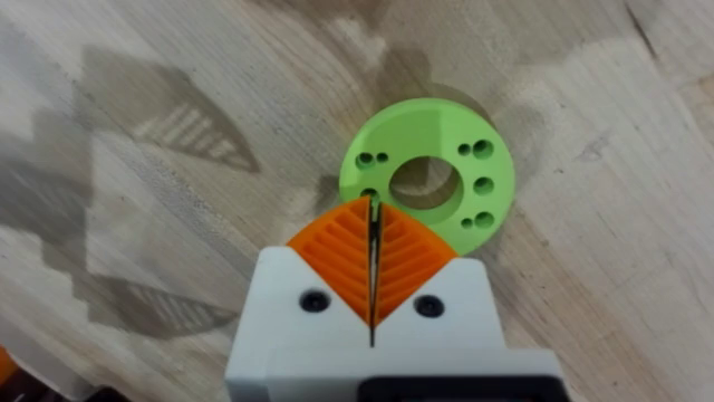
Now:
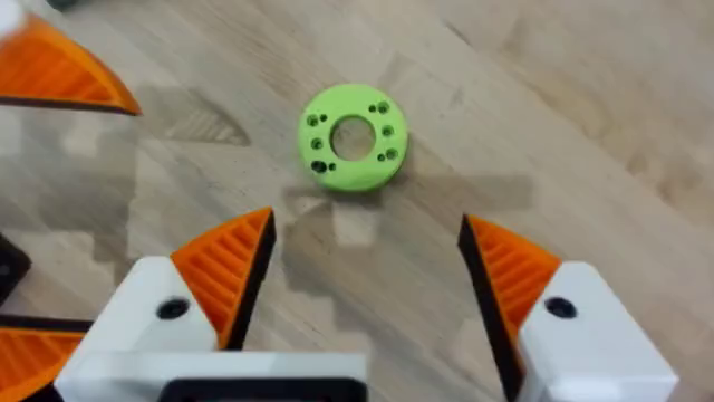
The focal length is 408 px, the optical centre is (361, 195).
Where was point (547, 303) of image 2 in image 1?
on the gripper
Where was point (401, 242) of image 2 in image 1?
hidden
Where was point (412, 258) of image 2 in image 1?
hidden
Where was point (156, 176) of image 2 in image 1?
[123, 181]
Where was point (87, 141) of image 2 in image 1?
[18, 114]
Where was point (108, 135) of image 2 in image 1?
[49, 112]
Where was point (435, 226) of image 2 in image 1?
[502, 309]
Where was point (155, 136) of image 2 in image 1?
[118, 125]
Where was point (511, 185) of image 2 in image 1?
[626, 281]
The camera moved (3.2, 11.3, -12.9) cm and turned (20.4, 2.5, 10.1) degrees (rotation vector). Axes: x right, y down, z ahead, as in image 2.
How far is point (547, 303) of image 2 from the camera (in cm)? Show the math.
In image 1: it moves with the camera, so can't triangulate
Estimated depth ≈ 12.1 cm
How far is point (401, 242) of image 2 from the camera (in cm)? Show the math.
In image 1: hidden, so can't triangulate
Estimated depth ≈ 34.7 cm
